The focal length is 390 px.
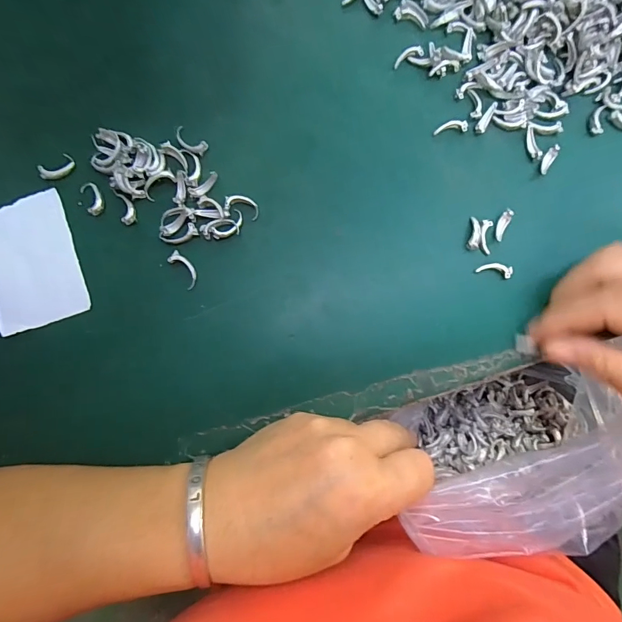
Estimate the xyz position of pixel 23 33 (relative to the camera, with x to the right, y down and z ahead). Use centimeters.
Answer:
(-17.7, -17.1, 24.2)

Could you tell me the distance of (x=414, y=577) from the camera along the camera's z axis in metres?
0.199

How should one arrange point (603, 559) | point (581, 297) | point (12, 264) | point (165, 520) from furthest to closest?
point (603, 559) → point (12, 264) → point (581, 297) → point (165, 520)

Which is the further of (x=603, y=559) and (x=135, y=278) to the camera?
(x=603, y=559)

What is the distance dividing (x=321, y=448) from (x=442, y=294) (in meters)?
0.117

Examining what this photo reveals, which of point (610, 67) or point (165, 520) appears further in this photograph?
point (610, 67)

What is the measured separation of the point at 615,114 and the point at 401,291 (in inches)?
6.76

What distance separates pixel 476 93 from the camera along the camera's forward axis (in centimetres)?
24.2

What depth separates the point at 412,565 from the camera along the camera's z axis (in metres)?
0.207

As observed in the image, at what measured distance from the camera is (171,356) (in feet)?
0.774

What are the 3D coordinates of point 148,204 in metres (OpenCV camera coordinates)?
(-0.097, -0.064, 0.235)

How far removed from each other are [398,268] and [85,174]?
0.196m

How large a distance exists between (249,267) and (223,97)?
107mm

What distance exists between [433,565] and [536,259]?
0.180 metres

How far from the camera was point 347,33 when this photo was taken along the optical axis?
248 millimetres

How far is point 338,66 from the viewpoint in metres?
0.247

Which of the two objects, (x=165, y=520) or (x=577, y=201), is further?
(x=577, y=201)

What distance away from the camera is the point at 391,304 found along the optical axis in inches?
9.26

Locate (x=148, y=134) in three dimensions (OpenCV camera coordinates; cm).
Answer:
(-9.8, -10.6, 23.6)

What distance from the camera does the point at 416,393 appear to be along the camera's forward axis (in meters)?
0.230

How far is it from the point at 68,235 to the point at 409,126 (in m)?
0.217

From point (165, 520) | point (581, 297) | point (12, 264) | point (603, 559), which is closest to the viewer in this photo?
point (165, 520)

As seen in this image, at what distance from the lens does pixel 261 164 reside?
0.785ft
